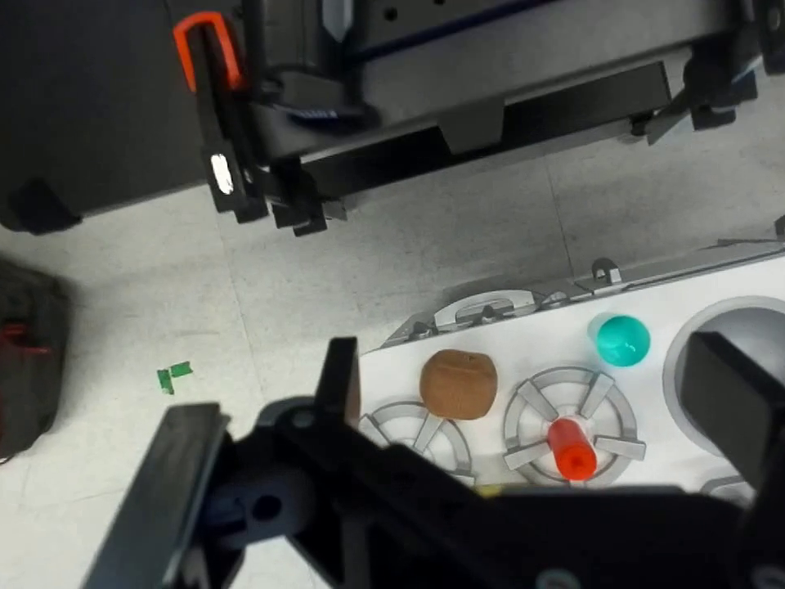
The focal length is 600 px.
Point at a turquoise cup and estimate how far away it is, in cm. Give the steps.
Pixel: (622, 337)
Edges: (594, 341), (650, 341)
Size in pixels = 650 - 594 = 56 px
True size ≈ 5.0 cm
Distance = focal length · true size / size in pixels = 600 · 5.0 / 56 = 53.6 cm
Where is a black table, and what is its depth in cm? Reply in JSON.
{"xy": [82, 123], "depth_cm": 34.5}
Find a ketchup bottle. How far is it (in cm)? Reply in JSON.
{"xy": [570, 451], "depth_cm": 52.9}
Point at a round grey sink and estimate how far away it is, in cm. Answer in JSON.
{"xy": [768, 335], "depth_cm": 60.3}
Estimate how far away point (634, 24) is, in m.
0.303
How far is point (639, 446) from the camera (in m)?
0.598
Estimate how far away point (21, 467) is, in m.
1.237
